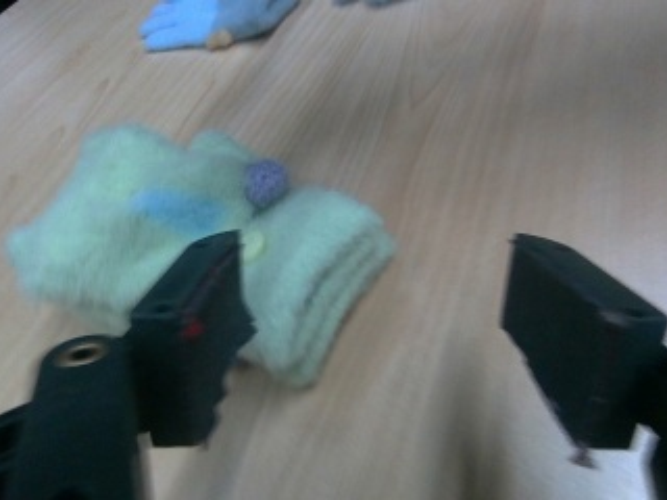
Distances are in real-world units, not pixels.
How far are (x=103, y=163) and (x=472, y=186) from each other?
134 millimetres

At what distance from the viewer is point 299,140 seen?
220 mm

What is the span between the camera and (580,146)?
0.574ft

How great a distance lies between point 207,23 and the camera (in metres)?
0.30

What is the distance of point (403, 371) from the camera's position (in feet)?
0.46

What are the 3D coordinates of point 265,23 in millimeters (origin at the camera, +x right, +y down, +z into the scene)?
(-42, -139, 278)

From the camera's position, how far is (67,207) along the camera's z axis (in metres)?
0.14

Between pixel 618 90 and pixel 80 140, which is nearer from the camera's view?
pixel 618 90

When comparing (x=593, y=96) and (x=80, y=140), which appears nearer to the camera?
(x=593, y=96)

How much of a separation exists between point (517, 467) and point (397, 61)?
0.20 meters

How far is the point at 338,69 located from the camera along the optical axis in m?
0.25

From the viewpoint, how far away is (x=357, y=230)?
5.65 inches

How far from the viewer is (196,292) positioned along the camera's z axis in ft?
0.25

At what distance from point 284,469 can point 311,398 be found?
0.02m

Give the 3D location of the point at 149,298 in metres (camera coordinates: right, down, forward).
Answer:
(-0.030, 0.008, 0.074)

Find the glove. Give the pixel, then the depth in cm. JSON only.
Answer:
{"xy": [99, 228], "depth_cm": 13.9}

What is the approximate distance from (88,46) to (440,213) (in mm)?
331

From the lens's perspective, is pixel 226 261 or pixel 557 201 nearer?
pixel 226 261
